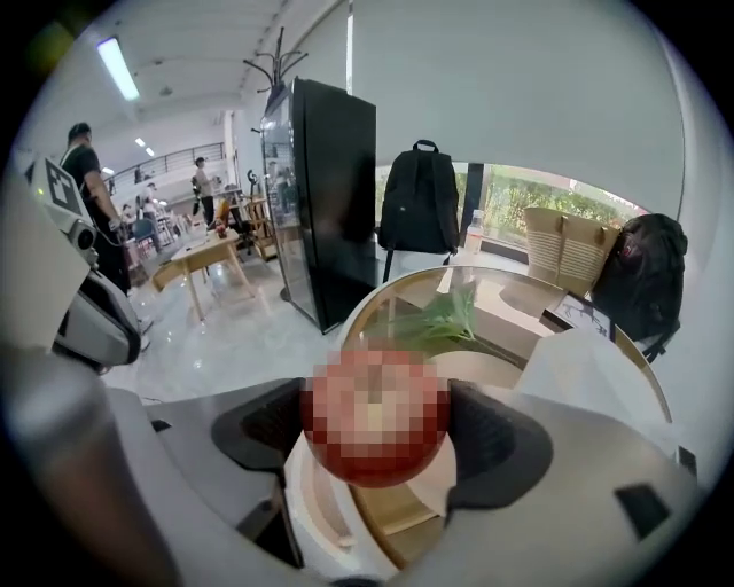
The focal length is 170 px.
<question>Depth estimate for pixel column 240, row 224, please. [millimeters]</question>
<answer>Estimated at 2292 millimeters.</answer>
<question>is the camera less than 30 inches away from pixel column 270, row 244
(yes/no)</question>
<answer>No</answer>
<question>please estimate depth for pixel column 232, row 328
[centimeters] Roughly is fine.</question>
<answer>Pixel column 232, row 328 sits about 94 centimeters away.</answer>
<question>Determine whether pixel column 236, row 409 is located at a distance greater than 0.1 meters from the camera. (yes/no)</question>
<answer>No</answer>
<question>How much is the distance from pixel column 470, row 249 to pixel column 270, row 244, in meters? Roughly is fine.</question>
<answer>Straight line: 2.23 meters.</answer>
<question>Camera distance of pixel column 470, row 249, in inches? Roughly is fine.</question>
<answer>It's 27 inches away.</answer>
